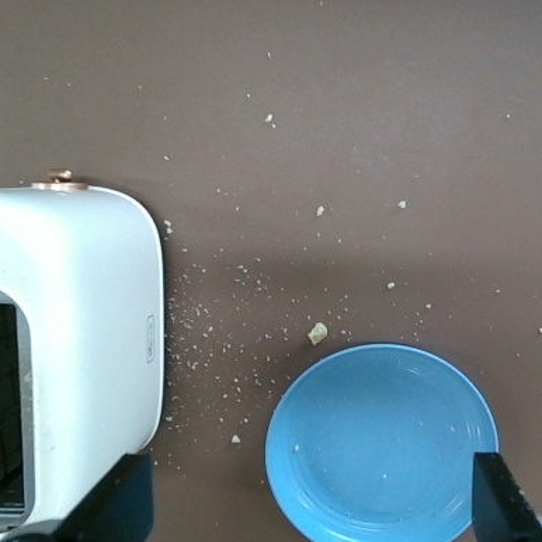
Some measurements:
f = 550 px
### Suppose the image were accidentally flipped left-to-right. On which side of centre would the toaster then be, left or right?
right

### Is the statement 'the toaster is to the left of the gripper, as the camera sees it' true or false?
true

